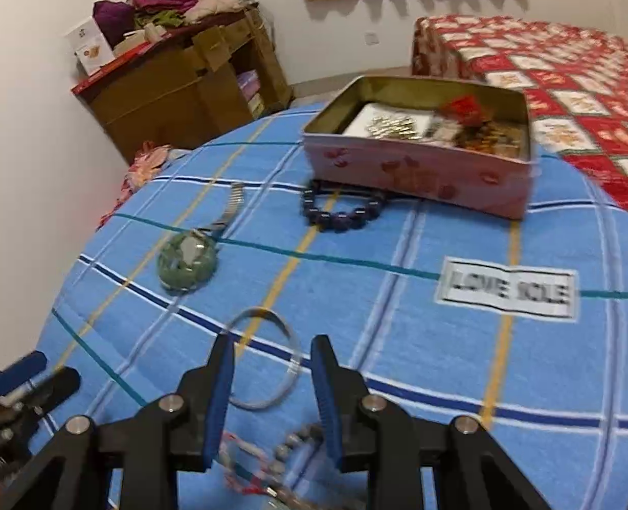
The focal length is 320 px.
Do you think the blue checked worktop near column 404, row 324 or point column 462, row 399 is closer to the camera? point column 462, row 399
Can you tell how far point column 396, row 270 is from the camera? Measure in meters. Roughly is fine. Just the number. 0.21
